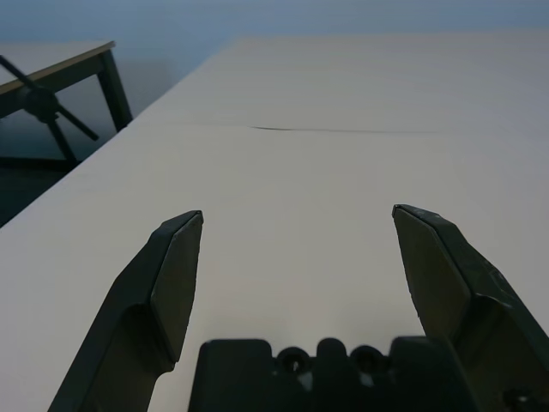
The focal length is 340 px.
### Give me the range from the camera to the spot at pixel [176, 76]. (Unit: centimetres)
roughly 142.8 centimetres

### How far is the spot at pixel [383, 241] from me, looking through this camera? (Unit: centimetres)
roughly 25.7 centimetres

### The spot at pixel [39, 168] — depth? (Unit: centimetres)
roughly 198.1 centimetres

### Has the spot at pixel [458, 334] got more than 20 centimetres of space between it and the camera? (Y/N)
N

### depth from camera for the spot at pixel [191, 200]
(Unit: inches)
roughly 12.5 inches

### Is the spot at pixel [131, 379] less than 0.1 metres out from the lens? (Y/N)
Y

